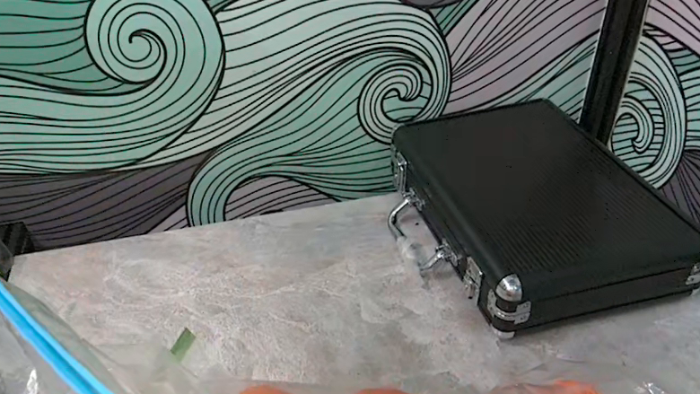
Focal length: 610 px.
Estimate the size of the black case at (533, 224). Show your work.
Physical span: about 30.0 cm
Opposite edges: (416, 123), (627, 304)
Span in the image = sqrt((627 - 416)^2 + (304 - 123)^2) = 278 px
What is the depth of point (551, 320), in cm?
55.6
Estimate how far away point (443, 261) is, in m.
0.639
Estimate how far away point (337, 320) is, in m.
0.586
